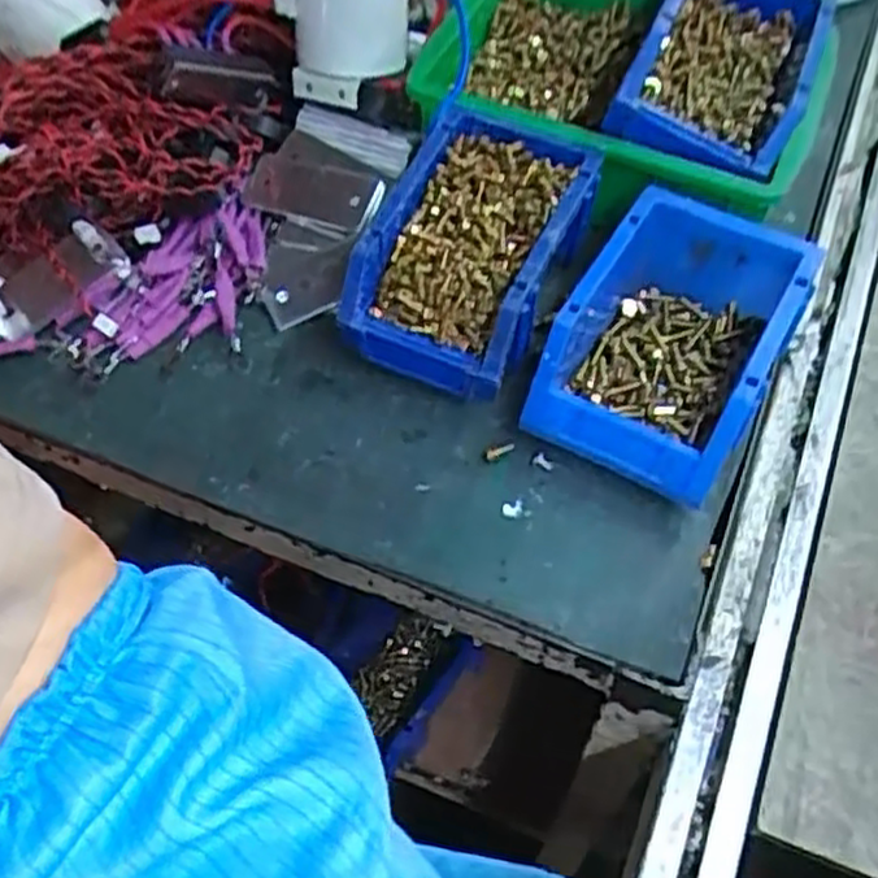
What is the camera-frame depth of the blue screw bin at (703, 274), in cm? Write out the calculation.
Edge pixels: (726, 212), (607, 469)
Physical size across the view ≈ 16.1 cm
Size in pixels = √((726 − 607)² + (469 − 212)²) = 283 px
Focal length ≈ 920 px
Depth = focal length × physical size / size in pixels = 920 × 16.1 / 283 = 52.3 cm
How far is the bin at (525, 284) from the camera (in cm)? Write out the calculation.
Edge pixels: (526, 129), (402, 376)
Physical size across the view ≈ 16.6 cm
Size in pixels = √((526 − 402)² + (376 − 129)²) = 276 px
Depth = focal length × physical size / size in pixels = 920 × 16.6 / 276 = 55.3 cm
